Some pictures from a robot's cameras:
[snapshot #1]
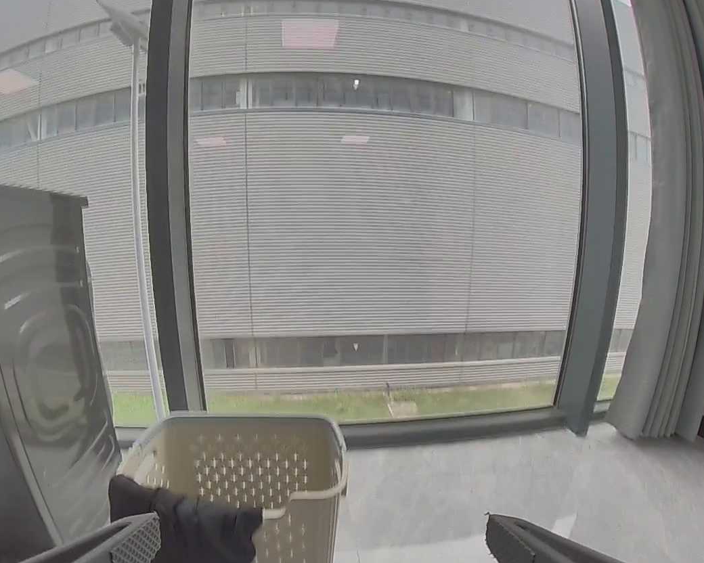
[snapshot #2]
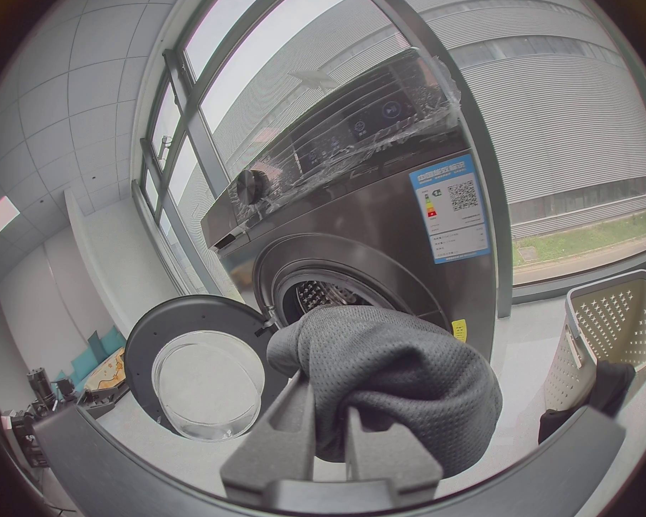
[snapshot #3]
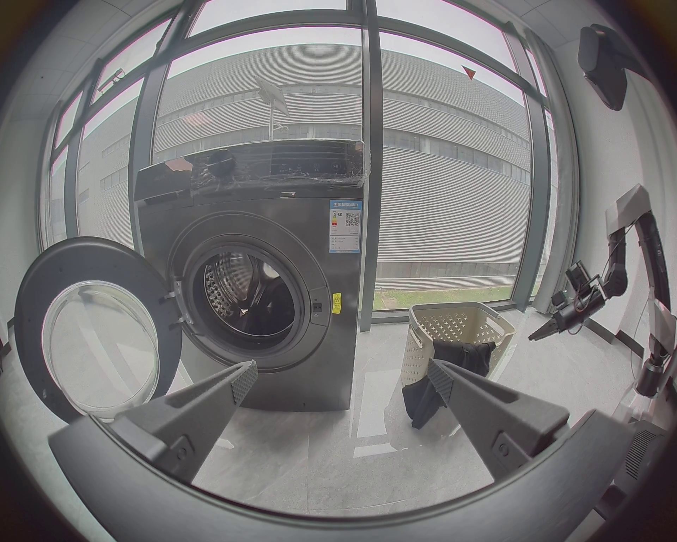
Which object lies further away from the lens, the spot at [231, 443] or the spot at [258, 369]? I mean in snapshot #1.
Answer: I think the spot at [258, 369].
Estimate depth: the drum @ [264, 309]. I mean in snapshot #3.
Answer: Roughly 57.9 centimeters.
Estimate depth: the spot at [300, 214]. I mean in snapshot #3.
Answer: Somewhere near 36.0 centimeters.
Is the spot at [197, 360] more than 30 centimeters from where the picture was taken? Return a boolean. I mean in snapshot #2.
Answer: True
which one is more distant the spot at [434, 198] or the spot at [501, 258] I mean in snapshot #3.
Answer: The more distant is the spot at [501, 258].
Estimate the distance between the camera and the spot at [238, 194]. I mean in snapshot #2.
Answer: Looks like 30.3 centimeters.
